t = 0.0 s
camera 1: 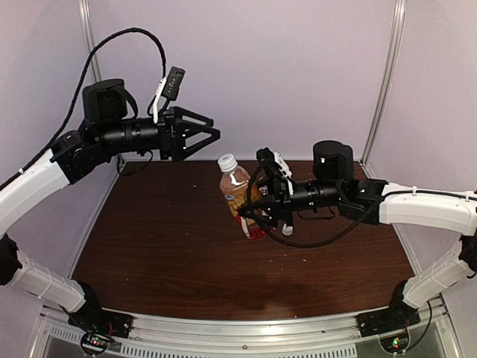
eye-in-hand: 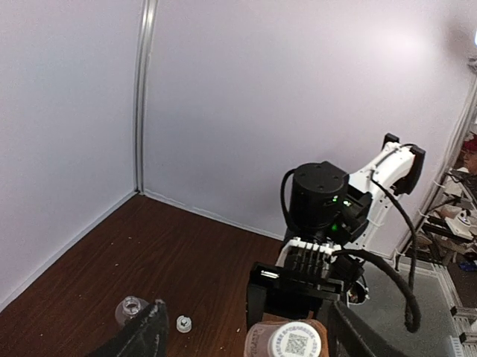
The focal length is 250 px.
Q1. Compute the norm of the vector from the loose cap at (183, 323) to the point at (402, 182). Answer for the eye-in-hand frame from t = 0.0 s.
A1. 549 mm.

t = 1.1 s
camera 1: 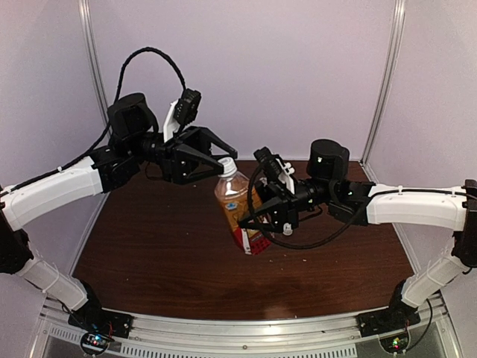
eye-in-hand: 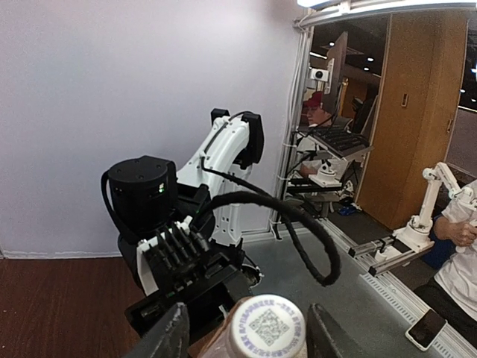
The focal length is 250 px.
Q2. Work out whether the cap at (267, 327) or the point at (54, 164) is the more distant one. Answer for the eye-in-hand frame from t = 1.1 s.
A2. The point at (54, 164).

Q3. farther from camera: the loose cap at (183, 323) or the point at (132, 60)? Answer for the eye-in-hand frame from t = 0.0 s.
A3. The point at (132, 60).

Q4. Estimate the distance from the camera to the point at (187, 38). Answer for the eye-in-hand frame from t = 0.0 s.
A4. 673 mm.

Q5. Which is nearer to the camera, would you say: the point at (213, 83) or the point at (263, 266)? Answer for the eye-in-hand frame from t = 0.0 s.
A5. The point at (263, 266).

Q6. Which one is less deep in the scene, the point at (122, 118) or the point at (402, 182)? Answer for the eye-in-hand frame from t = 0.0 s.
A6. The point at (402, 182).

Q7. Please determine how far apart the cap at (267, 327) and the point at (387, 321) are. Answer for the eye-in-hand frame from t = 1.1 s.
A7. 671 mm.

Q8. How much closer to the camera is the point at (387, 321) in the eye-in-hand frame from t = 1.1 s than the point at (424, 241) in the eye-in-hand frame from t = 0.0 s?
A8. 347 mm.

